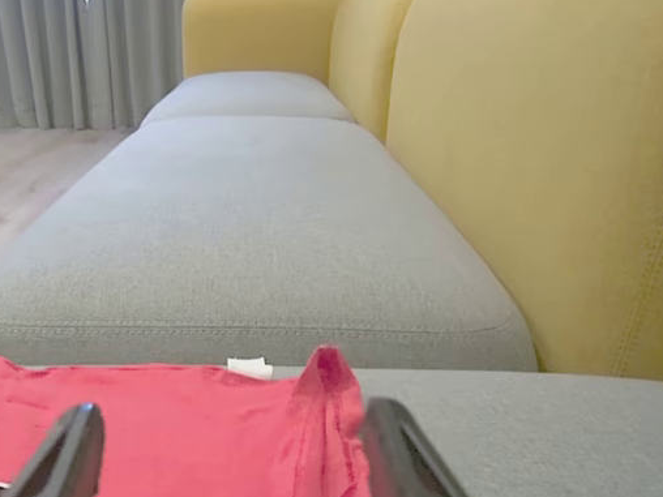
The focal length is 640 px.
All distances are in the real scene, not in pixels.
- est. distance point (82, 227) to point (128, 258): 5 inches
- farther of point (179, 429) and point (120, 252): Point (120, 252)
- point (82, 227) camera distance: 27 inches
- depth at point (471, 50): 38 inches
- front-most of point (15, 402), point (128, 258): Point (15, 402)
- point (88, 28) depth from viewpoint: 133 inches
